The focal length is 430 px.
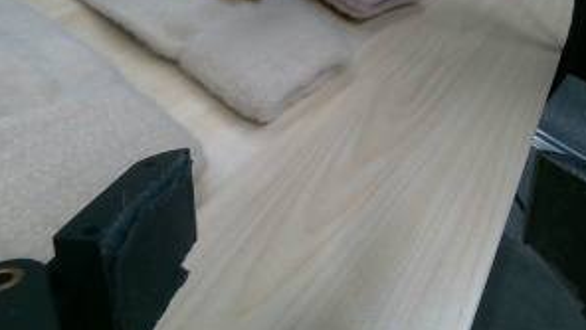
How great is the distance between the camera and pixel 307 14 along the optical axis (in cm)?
23.4

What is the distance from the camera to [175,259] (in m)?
0.09

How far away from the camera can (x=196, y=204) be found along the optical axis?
0.525ft

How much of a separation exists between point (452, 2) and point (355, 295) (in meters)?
0.25

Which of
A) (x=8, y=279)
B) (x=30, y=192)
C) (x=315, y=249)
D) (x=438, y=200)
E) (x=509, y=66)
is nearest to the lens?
(x=8, y=279)

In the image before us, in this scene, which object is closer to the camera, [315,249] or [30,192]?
[30,192]

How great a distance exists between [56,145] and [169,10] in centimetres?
9.0

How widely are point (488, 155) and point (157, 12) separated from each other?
0.17 metres

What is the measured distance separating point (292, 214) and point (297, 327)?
42 mm

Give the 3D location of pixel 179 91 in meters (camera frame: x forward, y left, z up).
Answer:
(0.193, 0.050, 0.033)

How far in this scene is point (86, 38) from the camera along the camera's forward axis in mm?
202

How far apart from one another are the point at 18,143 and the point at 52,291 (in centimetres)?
9.7

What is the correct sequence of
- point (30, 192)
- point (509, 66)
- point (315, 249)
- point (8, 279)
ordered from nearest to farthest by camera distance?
1. point (8, 279)
2. point (30, 192)
3. point (315, 249)
4. point (509, 66)

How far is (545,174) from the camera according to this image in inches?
3.43

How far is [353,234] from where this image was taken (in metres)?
0.17

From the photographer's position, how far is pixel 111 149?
0.15 meters

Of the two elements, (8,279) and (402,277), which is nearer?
(8,279)

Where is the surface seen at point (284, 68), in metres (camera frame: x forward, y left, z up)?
(0.195, 0.004, 0.045)

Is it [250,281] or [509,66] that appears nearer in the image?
[250,281]

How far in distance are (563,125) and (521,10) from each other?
106.6 cm

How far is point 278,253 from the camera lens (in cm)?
15.4

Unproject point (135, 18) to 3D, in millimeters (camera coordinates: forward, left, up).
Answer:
(202, 73, 69)

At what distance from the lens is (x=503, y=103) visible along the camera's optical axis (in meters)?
0.24
